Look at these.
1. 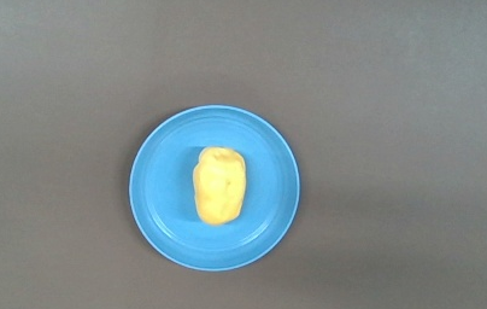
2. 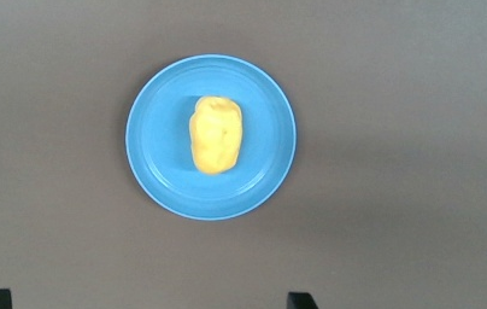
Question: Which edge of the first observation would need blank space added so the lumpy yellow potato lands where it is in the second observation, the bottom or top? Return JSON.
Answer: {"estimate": "bottom"}

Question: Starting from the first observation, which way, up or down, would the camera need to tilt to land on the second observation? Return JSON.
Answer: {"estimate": "down"}

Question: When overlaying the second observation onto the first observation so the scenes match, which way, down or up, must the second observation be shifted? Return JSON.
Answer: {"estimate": "down"}

